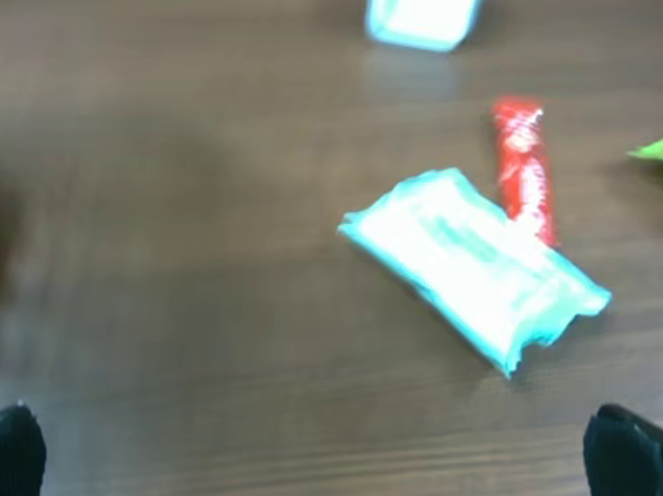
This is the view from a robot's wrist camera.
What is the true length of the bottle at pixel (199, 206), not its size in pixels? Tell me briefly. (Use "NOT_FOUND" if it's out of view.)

NOT_FOUND

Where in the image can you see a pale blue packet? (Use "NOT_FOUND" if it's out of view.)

(474, 267)

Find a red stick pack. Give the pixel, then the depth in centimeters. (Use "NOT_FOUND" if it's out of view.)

(522, 168), 35.8 cm

